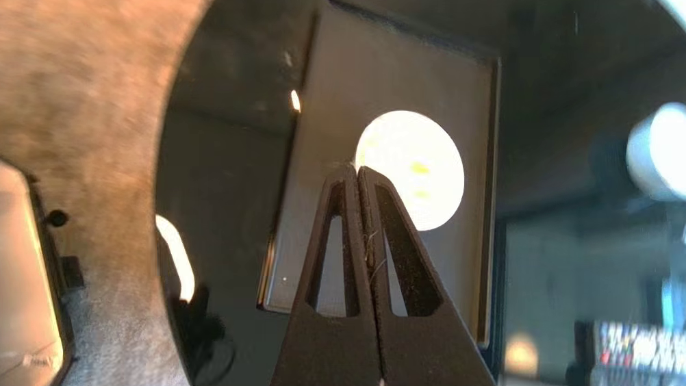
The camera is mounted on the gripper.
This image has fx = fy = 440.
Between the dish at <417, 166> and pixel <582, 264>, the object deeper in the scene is pixel <582, 264>.
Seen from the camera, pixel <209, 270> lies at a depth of 0.401 m.
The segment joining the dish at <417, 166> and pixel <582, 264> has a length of 0.264 m.
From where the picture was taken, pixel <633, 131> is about 0.672 m away.
